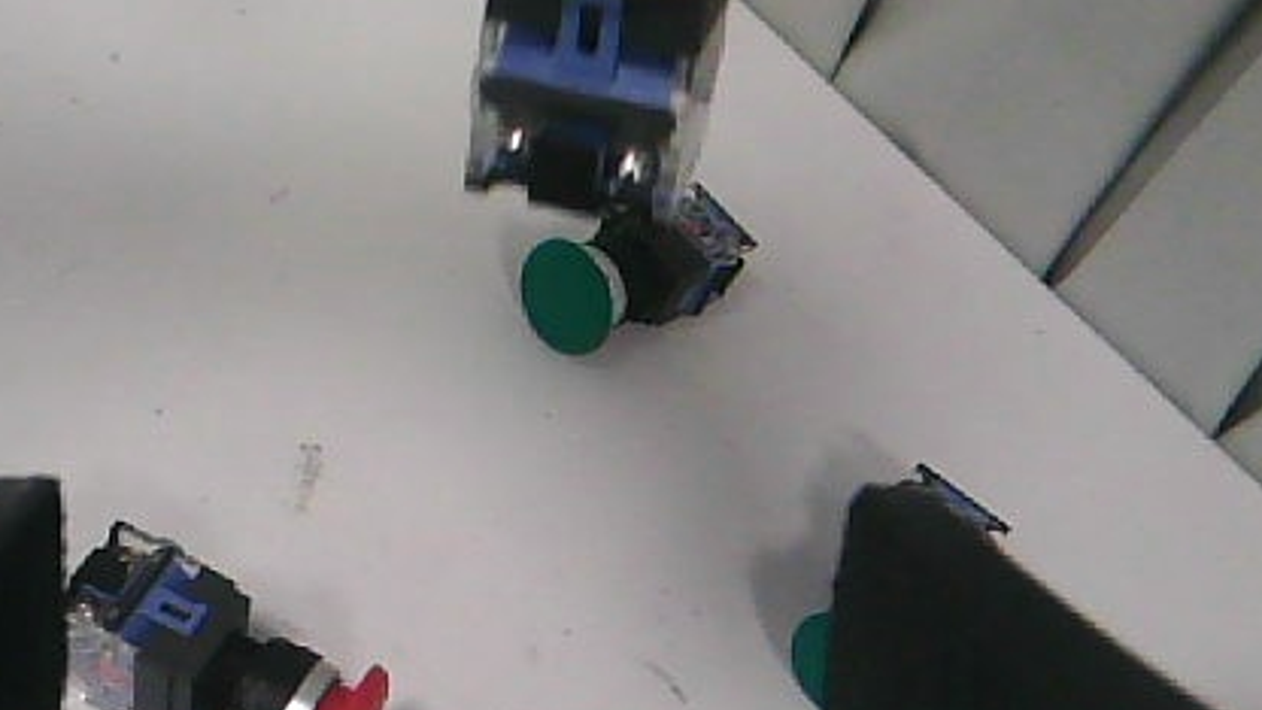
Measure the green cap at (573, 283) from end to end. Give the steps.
Physical span ≈ 3.6 cm
Endpoints: (573, 244), (573, 353)
Span in the image = 353 − 244 = 109 px
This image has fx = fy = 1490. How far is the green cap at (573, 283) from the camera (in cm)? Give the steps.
Depth = focal length × physical span / span in the image = 1490 × 3.6 / 109 = 49.2 cm
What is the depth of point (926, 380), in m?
0.532
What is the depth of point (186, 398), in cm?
43.6
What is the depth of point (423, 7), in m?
0.583
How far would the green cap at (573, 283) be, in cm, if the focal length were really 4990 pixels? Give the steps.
Depth = focal length × physical span / span in the image = 4990 × 3.6 / 109 = 164.8 cm
